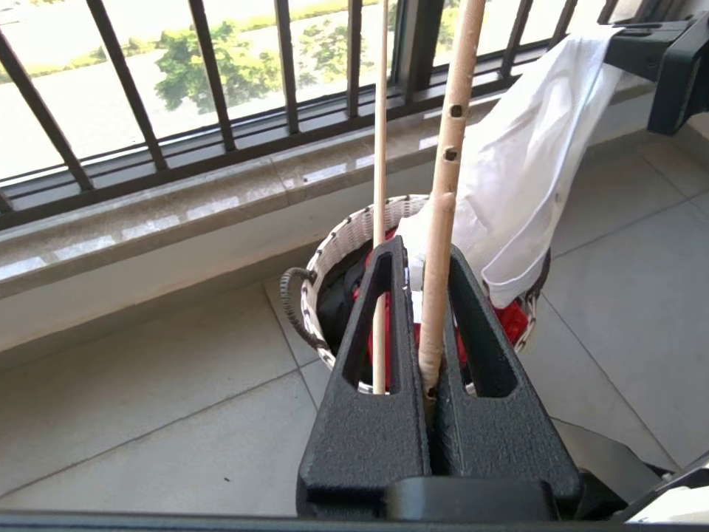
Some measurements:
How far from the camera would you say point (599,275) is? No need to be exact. approx. 122 centimetres
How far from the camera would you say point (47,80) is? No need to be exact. approx. 77 centimetres
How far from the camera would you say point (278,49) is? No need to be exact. approx. 86 centimetres
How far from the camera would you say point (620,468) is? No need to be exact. approx. 67 centimetres
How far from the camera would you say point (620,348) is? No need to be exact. approx. 110 centimetres
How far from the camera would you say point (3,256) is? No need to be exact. approx. 87 centimetres
